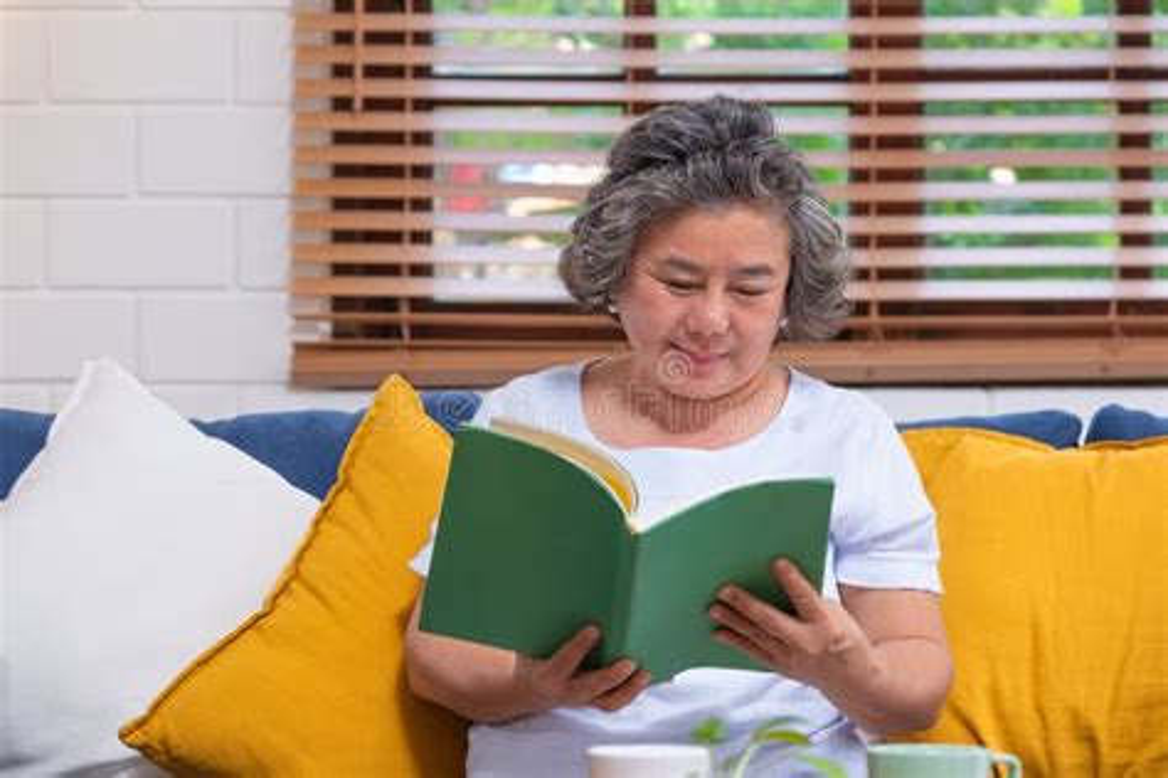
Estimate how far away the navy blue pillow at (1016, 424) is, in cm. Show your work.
Opposite edges: (902, 422), (1080, 442)
Real size ≈ 22.1 cm
Size in pixels = √((1080 − 902)² + (442 − 422)²) = 179 px
Focal length ≈ 2930 px
Distance from the camera = focal length × real size / size in pixels = 2930 × 22.1 / 179 = 361.7 cm
